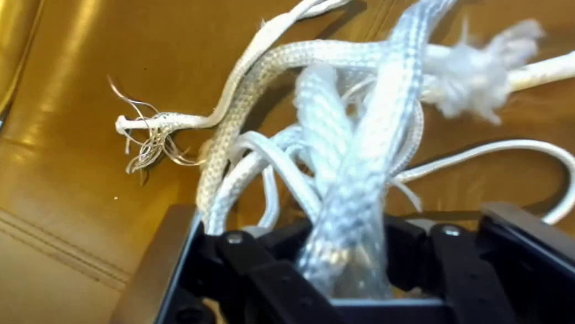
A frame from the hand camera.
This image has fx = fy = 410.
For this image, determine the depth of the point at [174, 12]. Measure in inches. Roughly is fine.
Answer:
11 in
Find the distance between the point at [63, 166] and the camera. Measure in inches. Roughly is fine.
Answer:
11 in
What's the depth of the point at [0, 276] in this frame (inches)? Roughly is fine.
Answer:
10 in
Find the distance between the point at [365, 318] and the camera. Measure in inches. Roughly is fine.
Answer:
4 in
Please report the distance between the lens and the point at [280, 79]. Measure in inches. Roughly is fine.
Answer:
11 in
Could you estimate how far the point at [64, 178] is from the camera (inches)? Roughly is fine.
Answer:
11 in
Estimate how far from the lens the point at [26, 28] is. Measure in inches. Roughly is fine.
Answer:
11 in
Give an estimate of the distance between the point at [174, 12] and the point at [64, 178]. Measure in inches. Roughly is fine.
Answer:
6 in
